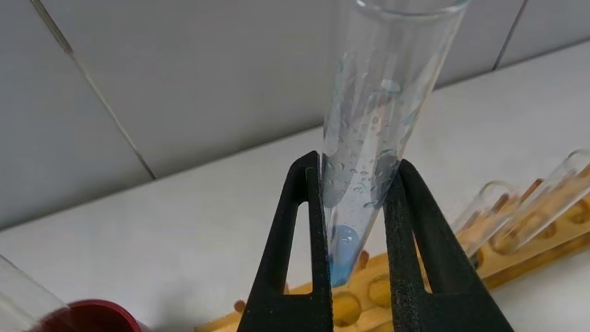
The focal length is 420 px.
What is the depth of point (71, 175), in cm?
37.5
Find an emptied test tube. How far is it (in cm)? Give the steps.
Pixel: (580, 174)
Endpoints: (536, 187), (559, 215)
Size in the image = √((559 - 536)² + (215 - 187)²) = 36 px
Actual size ≈ 2.7 cm
Depth = focal length × actual size / size in the image = 420 × 2.7 / 36 = 31.5 cm
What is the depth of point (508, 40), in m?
0.445
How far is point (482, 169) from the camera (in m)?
0.409
